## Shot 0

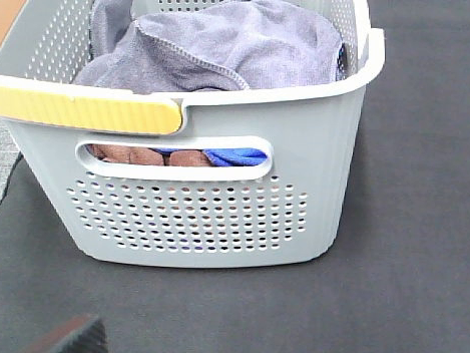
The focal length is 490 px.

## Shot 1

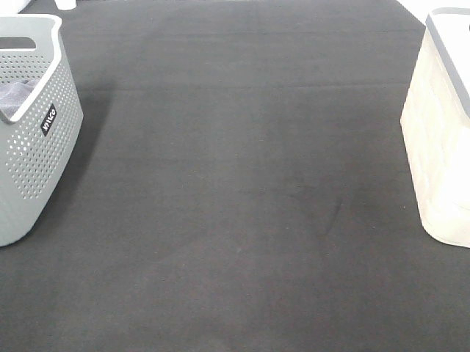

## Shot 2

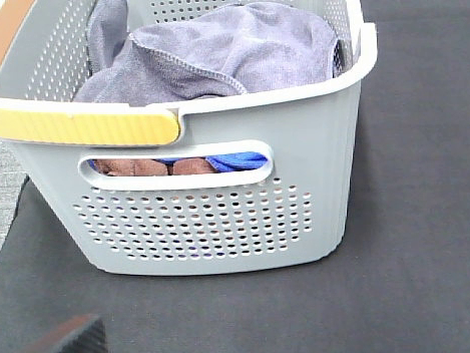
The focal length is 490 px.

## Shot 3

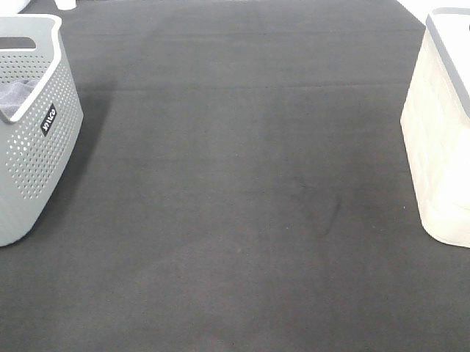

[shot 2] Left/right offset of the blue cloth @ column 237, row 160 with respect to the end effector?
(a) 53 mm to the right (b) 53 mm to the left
b
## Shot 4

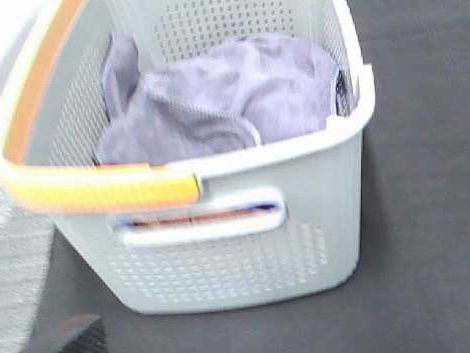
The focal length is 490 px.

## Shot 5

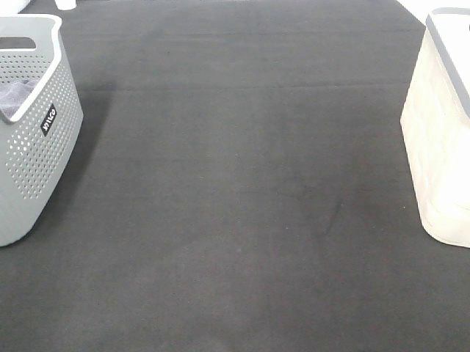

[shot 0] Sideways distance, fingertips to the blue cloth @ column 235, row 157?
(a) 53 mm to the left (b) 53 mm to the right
a
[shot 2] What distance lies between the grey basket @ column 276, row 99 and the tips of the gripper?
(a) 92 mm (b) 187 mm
b
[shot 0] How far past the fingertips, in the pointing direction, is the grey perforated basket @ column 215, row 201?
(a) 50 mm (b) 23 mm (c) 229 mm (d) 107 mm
c
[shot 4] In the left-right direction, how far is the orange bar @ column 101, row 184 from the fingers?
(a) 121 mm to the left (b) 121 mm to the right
a
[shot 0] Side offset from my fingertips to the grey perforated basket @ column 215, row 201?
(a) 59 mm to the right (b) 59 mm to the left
b
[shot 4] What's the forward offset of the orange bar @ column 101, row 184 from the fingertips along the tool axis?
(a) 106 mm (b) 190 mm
b
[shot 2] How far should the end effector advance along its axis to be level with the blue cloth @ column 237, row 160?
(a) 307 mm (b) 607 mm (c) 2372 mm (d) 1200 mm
a
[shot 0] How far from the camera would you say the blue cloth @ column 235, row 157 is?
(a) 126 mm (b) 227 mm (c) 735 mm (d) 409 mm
d
